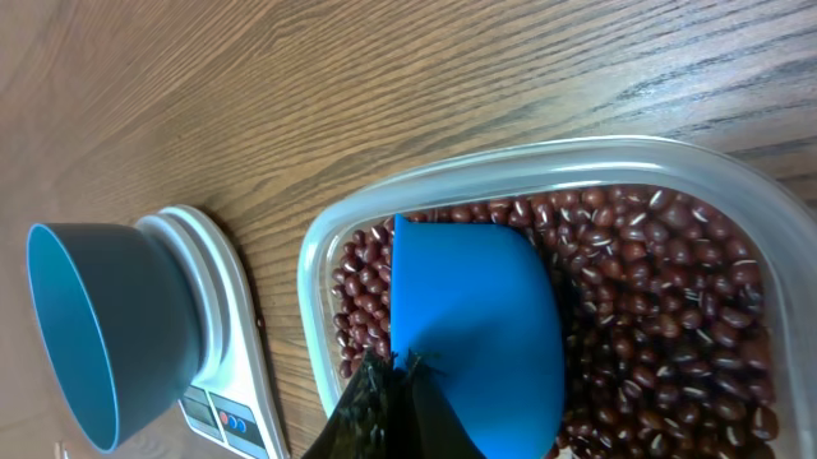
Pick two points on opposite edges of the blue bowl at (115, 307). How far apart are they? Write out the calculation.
True span ≈ 13.8 cm
Opposite edges: (94, 224), (144, 425)
Span in the image = √((144 − 94)² + (425 − 224)²) = 207 px
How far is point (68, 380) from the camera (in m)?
0.337
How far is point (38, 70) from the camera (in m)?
0.546
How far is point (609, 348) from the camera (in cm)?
12.6
